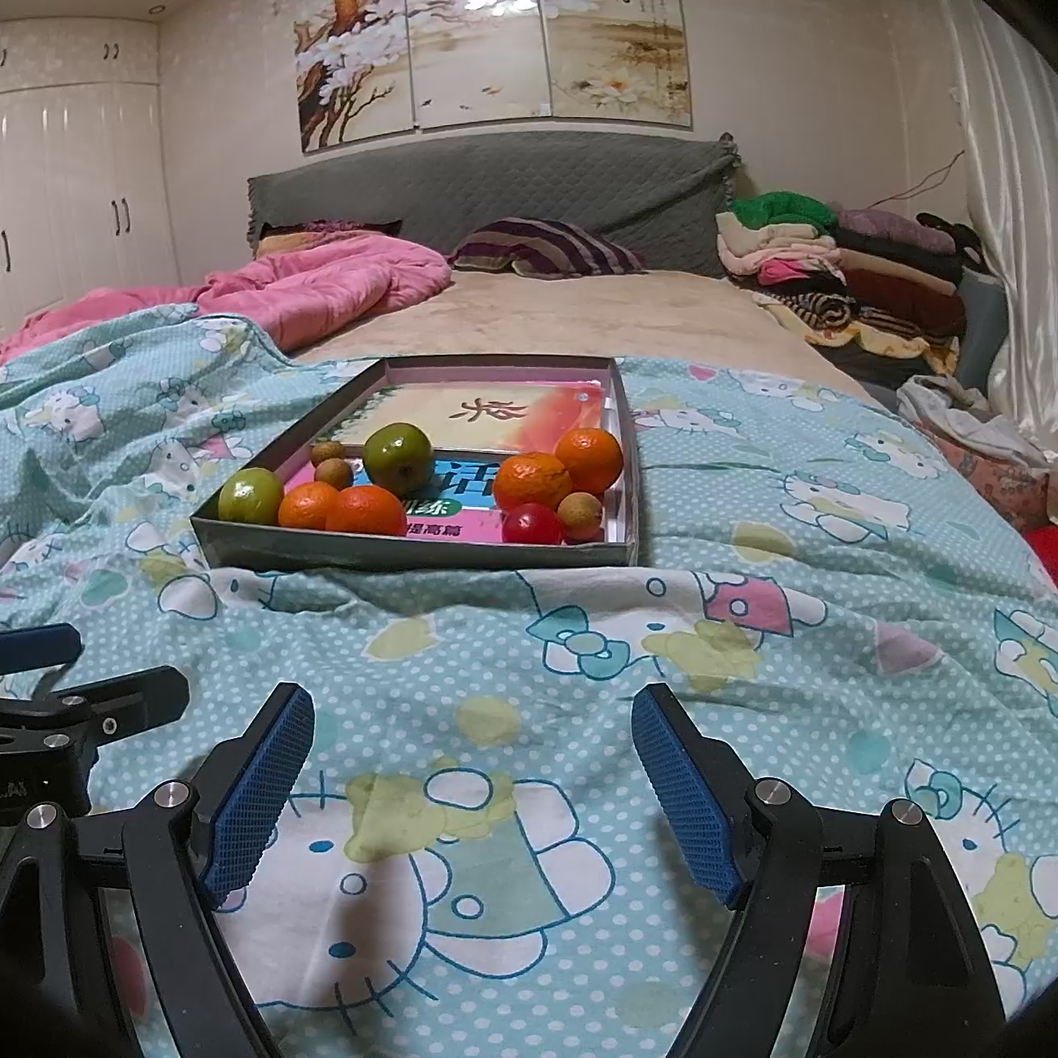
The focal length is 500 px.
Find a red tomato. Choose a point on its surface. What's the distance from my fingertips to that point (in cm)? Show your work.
Where the fingertips would meet: pixel (481, 696), depth ~ 12.9 cm
Red tomato: pixel (529, 523), depth ~ 22.9 cm
Forward = object depth - fingertip depth = 22.9 - 12.9 = 10.0 cm
Right of the fingertips ~ 2.3 cm
Down from the fingertips ~ -5.2 cm
Total distance = sqrt(forward**2 + right**2 + down**2) = sqrt(10.0**2 + 2.3**2 + (-5.2)**2) = 11.5 cm
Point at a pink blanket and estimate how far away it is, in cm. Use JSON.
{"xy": [303, 295], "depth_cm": 70.5}
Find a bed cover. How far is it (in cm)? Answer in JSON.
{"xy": [470, 880], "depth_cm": 12.7}
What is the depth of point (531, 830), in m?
0.142
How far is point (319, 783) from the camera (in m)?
0.154
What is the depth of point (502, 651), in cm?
18.9
